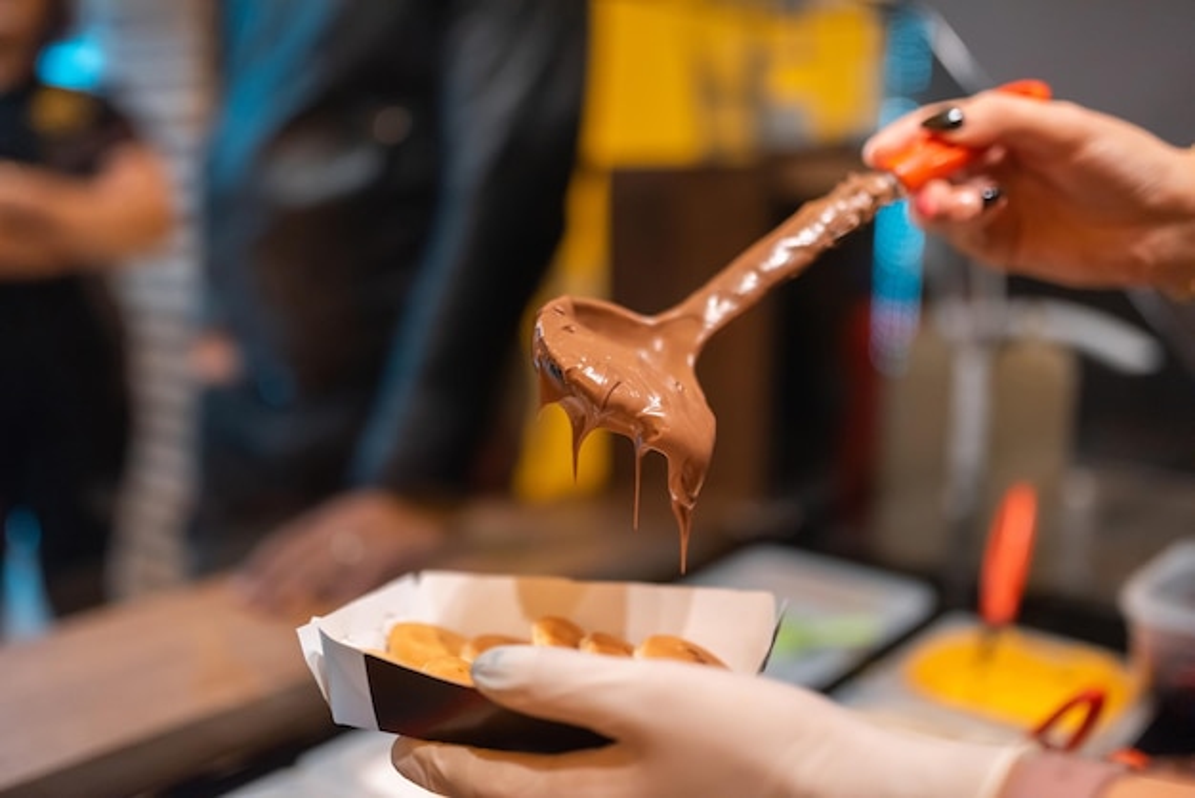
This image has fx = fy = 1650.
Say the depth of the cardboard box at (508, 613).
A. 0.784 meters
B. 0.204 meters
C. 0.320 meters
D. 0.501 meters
D.

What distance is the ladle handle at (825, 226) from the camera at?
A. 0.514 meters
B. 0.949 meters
A.

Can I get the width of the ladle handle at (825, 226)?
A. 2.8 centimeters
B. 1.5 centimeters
B.

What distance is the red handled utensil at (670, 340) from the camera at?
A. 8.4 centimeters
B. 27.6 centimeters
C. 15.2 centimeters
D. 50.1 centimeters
D.

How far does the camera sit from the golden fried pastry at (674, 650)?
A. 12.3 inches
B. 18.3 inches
B.

